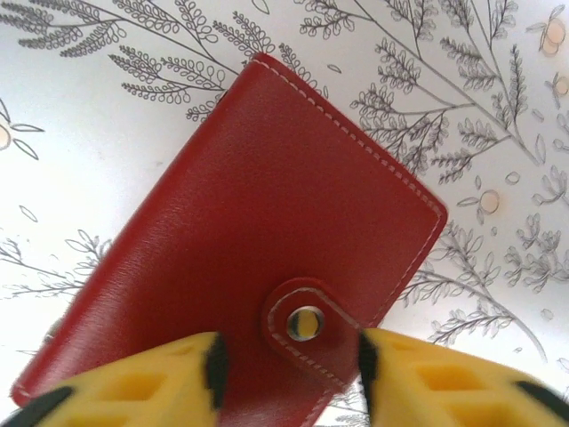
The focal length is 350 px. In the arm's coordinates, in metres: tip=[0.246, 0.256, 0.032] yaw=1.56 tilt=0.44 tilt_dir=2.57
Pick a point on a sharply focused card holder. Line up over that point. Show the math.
Sharply focused card holder: at (281, 213)
Where the gripper would land: (291, 345)
Gap right in the picture: about -0.001 m
Gap up in the picture: about 0.035 m
Picture right, in the arm's axes = (cos(yaw), sin(yaw)) = (cos(1.56), sin(1.56)) = (0.011, 1.000)
Picture up, in the arm's axes = (-sin(yaw), cos(yaw)) = (-1.000, 0.011)
Move = gap right * picture right + gap up * picture up = -0.001 * (0.011, 1.000) + 0.035 * (-1.000, 0.011) = (-0.035, -0.001) m
Target = tip + move = (0.246, 0.256) + (-0.035, -0.001) = (0.211, 0.255) m
Length of the move = sqrt((-0.035)^2 + (-0.001)^2) = 0.035 m
Lined up before the move (within 0.02 m)? 0.035 >= 0.02, so no
